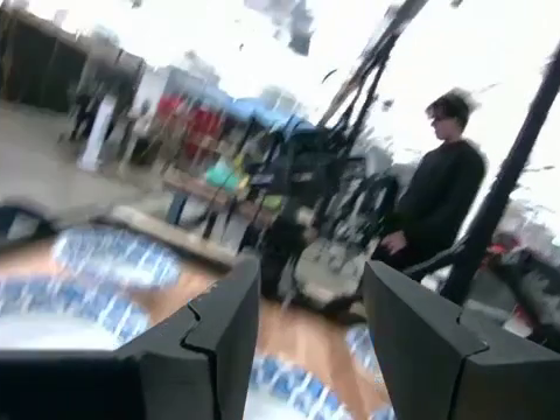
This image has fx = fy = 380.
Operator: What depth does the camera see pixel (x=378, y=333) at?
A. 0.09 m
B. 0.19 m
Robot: A. 0.09 m
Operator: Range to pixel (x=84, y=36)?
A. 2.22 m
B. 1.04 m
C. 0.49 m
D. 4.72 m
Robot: D. 4.72 m
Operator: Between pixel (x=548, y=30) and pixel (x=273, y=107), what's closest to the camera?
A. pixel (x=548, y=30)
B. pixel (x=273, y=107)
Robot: A. pixel (x=548, y=30)
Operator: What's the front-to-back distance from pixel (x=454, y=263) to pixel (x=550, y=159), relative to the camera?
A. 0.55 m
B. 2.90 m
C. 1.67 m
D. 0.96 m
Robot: B. 2.90 m
